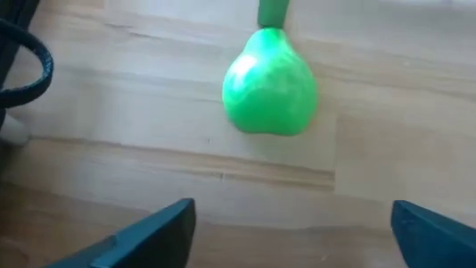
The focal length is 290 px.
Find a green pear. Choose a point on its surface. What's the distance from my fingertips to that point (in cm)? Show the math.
Where the fingertips would meet: at (292, 213), depth: about 11.0 cm
Green pear: at (270, 84), depth: about 12.9 cm
Forward = object depth - fingertip depth = 12.9 - 11.0 = 1.9 cm
Right of the fingertips: about -0.8 cm
Down from the fingertips: about -5.4 cm
Total distance = sqrt(forward^2 + right^2 + down^2) = sqrt(1.9^2 + (-0.8)^2 + (-5.4)^2) = 5.8 cm
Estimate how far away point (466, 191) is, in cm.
14.6
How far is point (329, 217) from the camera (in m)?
0.137
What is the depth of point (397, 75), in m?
0.162
